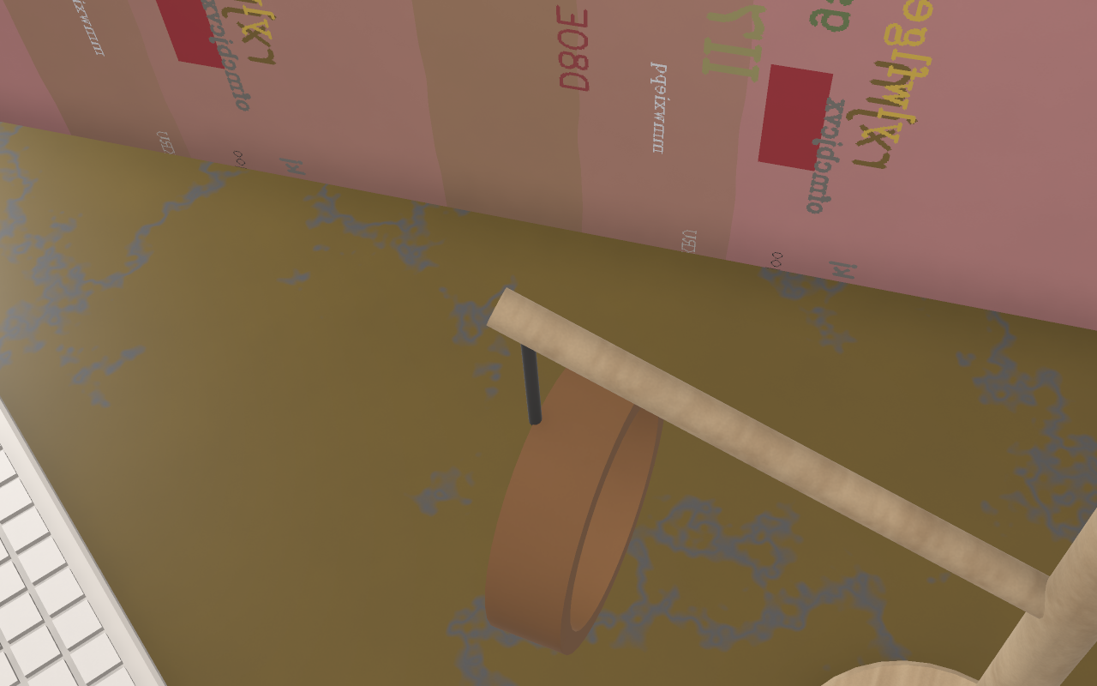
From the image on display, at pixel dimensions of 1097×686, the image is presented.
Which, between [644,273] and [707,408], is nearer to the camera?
[707,408]

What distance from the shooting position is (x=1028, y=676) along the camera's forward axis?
330 mm

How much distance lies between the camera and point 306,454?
578mm

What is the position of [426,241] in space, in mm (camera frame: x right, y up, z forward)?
(-66, 55, 654)

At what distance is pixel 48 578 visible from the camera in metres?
0.530

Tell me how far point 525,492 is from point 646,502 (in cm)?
22.5

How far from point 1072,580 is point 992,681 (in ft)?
0.237

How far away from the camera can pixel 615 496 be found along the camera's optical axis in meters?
0.416

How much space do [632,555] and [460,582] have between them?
7.8 centimetres

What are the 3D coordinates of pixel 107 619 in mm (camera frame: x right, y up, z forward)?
(-189, -118, 517)

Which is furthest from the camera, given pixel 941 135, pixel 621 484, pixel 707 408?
pixel 941 135

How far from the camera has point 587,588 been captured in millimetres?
401

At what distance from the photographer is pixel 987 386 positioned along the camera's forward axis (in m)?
0.584

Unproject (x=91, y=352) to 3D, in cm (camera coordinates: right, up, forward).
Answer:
(-23.5, -0.5, 62.0)

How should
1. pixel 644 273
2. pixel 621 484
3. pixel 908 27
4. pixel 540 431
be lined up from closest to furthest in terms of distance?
pixel 540 431 < pixel 621 484 < pixel 908 27 < pixel 644 273

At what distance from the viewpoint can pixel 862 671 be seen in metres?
0.490

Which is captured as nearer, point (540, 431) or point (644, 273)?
point (540, 431)

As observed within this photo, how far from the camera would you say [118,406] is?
599 millimetres

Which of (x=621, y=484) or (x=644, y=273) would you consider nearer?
(x=621, y=484)

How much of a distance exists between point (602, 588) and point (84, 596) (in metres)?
0.252

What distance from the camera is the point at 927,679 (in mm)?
487

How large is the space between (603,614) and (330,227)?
0.884 ft

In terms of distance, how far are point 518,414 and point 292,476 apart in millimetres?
111
